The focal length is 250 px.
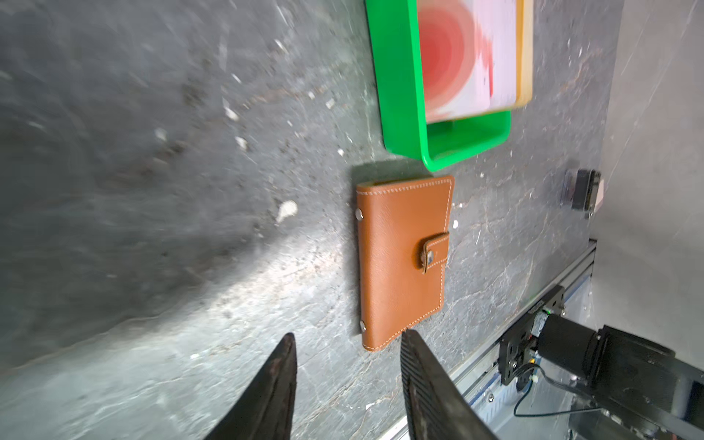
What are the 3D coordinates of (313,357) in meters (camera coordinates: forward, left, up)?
(0.157, 0.024, -0.089)

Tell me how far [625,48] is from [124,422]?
2.562 ft

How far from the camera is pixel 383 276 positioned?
0.518ft

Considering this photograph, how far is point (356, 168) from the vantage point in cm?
15.5

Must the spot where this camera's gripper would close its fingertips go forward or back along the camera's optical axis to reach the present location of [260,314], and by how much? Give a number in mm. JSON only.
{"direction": "forward", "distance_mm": 40}

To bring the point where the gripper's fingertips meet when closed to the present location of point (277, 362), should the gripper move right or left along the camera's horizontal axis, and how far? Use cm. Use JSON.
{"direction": "left", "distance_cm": 2.1}

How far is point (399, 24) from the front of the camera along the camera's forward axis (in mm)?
118

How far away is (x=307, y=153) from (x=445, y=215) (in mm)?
108

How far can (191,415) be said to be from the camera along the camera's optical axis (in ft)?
0.396

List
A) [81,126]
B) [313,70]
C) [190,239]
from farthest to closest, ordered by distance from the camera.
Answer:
[313,70], [190,239], [81,126]

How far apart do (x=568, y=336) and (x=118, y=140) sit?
18.86 inches

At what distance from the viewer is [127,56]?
0.300 feet

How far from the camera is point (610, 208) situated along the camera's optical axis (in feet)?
1.668

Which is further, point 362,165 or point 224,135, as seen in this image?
point 362,165

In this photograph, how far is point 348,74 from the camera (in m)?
0.143

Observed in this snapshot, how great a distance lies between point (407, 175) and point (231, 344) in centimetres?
14.7

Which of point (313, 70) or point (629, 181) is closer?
point (313, 70)

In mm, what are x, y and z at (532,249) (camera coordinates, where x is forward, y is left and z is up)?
(341, -251, -54)

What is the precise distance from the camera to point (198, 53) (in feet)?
0.338

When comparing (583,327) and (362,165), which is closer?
(362,165)

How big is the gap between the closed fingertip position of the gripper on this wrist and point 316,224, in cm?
6.9

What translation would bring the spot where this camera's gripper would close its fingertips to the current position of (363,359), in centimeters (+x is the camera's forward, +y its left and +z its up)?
(9.0, -1.0, -5.5)

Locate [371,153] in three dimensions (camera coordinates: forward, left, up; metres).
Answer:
(0.161, -0.013, 0.033)

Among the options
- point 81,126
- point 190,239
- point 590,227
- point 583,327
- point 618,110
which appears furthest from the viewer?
point 590,227

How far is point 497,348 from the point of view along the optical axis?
0.318 metres

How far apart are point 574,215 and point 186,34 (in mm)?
564

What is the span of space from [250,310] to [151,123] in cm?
9.2
